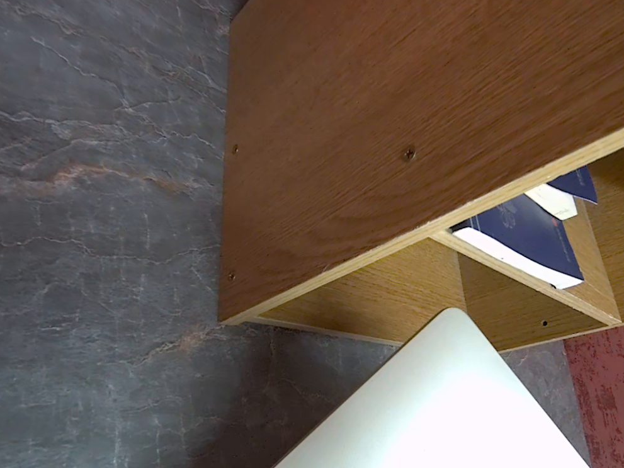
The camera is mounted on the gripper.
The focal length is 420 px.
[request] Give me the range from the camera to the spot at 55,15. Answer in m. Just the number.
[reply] 0.294
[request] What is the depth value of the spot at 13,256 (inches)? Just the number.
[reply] 9.1
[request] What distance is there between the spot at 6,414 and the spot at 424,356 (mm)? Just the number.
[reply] 197
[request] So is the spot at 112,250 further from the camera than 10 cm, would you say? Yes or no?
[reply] yes
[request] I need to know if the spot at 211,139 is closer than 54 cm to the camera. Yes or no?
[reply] yes
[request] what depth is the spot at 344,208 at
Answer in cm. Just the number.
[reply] 22.2
